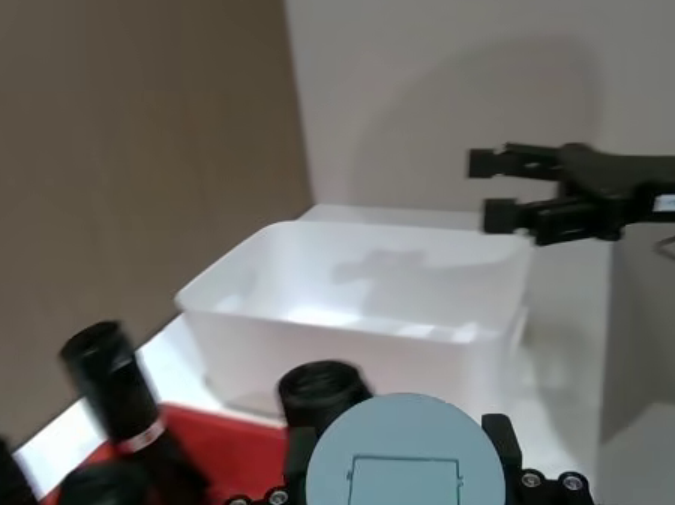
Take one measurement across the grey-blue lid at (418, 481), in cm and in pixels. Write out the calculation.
Actual span ≈ 5.2 cm
Endpoints: (304, 490), (503, 475)
Span in the image = √((503 - 304)² + (490 - 475)²) = 200 px
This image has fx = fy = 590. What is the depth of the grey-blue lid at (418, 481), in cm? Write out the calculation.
Distance from the camera = focal length × actual span / span in the image = 590 × 5.2 / 200 = 15.3 cm
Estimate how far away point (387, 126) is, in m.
0.92
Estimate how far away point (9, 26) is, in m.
0.50
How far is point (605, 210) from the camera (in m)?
0.32
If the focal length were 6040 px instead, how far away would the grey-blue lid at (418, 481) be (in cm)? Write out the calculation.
Distance from the camera = focal length × actual span / span in the image = 6040 × 5.2 / 200 = 157.0 cm
